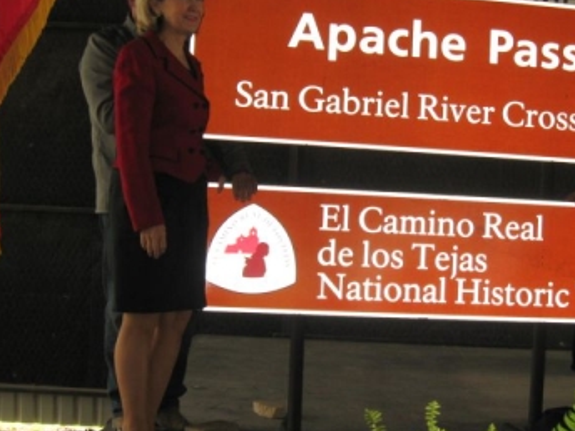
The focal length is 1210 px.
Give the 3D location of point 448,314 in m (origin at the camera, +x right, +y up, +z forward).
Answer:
(0.53, -0.33, 3.95)

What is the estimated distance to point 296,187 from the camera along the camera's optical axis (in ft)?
12.9

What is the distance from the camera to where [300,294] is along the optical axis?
12.8 feet

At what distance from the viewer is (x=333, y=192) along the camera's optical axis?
12.9 feet

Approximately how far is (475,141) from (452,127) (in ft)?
0.30

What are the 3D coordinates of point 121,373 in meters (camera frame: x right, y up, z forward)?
(-0.51, -0.48, 3.75)

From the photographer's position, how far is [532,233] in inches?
158

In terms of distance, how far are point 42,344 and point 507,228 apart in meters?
2.87

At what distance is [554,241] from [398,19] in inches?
35.9

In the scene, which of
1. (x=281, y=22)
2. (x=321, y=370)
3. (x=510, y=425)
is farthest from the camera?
(x=321, y=370)

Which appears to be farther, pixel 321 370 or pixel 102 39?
pixel 321 370

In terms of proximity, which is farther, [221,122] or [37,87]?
[37,87]

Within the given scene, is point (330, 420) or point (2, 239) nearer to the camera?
point (330, 420)

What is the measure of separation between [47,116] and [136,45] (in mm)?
3124

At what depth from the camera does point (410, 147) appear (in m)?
3.95

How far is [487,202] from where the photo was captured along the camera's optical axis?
13.1ft

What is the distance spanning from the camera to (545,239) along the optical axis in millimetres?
4027

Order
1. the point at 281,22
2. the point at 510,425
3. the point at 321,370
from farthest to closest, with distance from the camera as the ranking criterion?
the point at 321,370, the point at 510,425, the point at 281,22

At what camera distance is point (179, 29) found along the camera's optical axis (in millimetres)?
3717

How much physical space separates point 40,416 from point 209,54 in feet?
7.60

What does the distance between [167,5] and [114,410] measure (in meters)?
1.49

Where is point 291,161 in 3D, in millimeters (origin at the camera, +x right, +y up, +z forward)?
(15, 191, 4260)

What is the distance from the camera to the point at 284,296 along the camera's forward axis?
3885 mm
